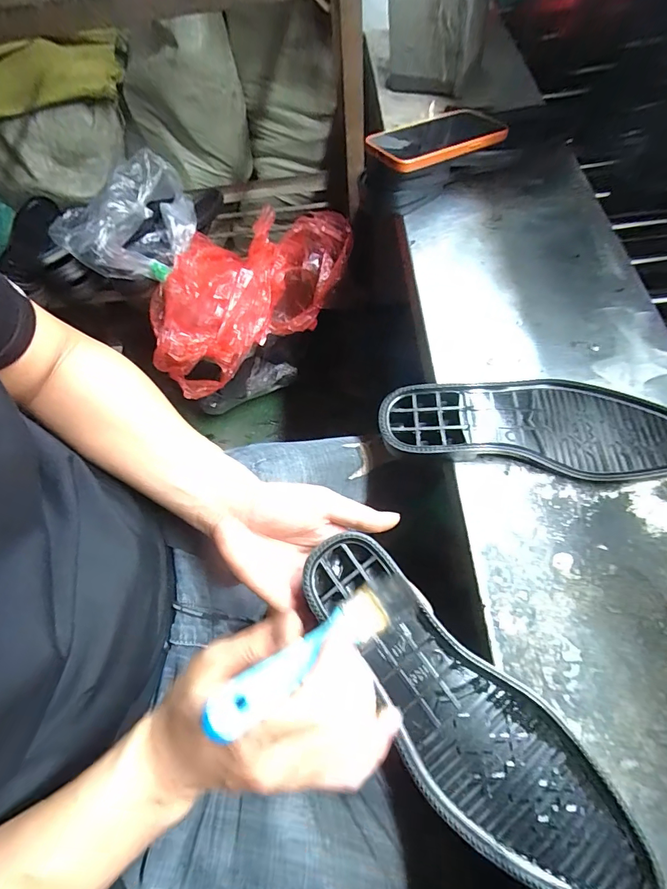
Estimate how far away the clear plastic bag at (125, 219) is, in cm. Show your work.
Opposite edges: (75, 259), (176, 171)
Real size ≈ 25.7 cm
Size in pixels = √((176 − 75)² + (259 − 171)²) = 134 px
Focal length ≈ 410 px
Depth = focal length × real size ÷ size in pixels = 410 × 25.7 ÷ 134 = 78.6 cm
